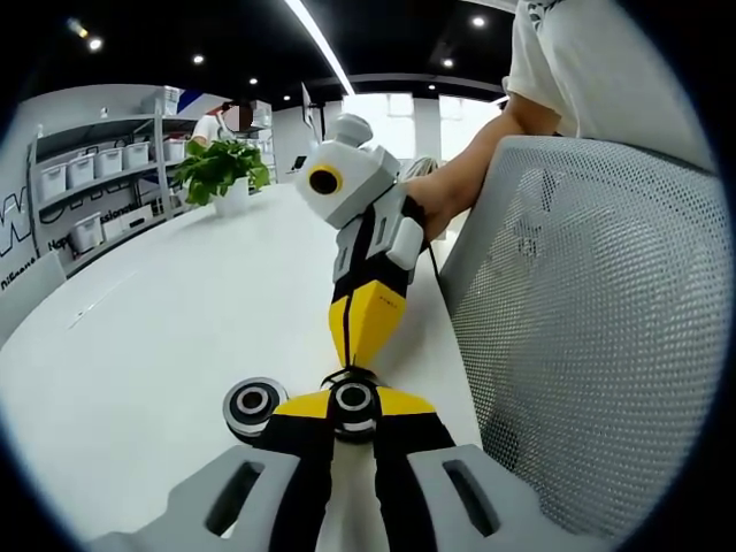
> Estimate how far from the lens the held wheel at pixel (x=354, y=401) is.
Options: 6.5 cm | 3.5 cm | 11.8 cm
11.8 cm
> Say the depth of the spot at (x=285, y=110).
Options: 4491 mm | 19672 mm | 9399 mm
4491 mm
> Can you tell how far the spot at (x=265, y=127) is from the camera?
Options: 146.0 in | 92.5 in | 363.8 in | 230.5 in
146.0 in
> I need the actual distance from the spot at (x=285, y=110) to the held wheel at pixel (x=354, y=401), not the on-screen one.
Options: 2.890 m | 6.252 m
6.252 m
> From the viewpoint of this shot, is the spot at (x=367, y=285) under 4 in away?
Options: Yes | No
No
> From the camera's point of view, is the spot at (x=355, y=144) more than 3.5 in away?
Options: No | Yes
Yes
